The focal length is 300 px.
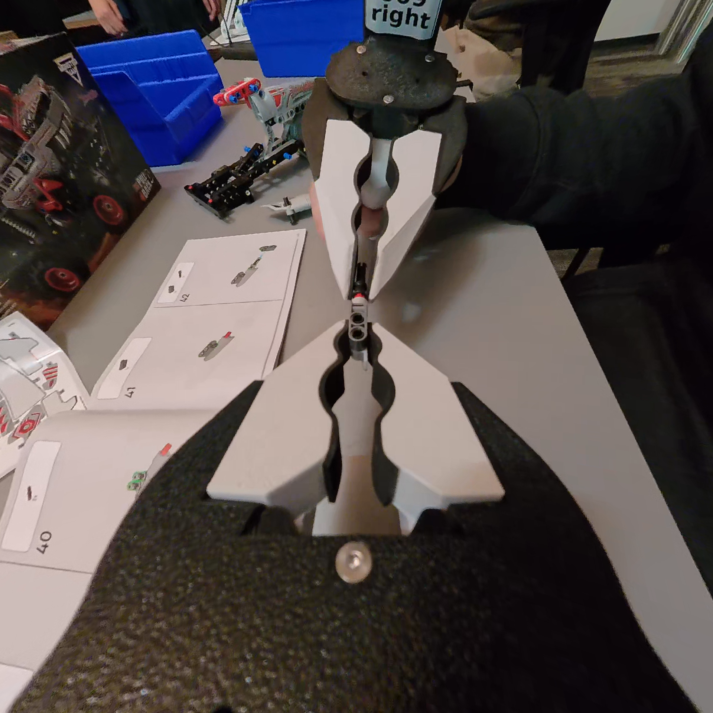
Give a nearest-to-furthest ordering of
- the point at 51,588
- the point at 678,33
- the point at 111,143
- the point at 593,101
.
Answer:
the point at 51,588
the point at 593,101
the point at 111,143
the point at 678,33

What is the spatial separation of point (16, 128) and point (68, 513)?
0.299 meters

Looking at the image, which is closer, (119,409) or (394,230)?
(394,230)

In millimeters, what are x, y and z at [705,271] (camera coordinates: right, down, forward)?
(221, -54, 190)

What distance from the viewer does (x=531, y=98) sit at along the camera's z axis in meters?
0.225

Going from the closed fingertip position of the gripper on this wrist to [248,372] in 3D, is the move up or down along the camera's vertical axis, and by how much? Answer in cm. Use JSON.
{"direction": "down", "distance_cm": 2.5}

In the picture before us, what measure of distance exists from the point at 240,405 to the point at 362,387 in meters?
0.112

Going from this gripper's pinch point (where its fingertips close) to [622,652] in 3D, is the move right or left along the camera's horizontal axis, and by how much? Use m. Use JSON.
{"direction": "right", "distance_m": 0.039}

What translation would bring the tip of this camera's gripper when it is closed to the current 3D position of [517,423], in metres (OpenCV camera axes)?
(0.091, 0.052, 0.016)

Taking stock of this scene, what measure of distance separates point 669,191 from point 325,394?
1.073 feet

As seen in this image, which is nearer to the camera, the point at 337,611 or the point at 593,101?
the point at 337,611

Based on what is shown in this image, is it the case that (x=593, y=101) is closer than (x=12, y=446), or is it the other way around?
(x=12, y=446)

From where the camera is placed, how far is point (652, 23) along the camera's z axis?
2444 millimetres

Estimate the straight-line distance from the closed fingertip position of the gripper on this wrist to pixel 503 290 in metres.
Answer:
0.138

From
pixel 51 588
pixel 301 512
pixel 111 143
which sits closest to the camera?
pixel 301 512

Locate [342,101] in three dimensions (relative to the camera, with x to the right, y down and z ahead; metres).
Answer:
(-0.008, -0.142, 0.167)

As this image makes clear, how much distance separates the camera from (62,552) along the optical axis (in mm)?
149

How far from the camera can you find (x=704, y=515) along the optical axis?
0.144 meters

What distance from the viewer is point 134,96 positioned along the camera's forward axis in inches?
13.94

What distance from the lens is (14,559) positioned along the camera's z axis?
0.150 m

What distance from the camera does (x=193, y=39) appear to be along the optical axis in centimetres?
45.9

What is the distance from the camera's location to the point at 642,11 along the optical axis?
2.396 meters

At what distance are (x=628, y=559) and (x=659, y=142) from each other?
28.6 centimetres

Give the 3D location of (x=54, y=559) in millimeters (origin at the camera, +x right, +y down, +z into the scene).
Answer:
(-150, 101, 149)

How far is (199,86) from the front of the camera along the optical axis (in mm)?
491

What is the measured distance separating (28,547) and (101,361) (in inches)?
4.91

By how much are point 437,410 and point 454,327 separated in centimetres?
13.9
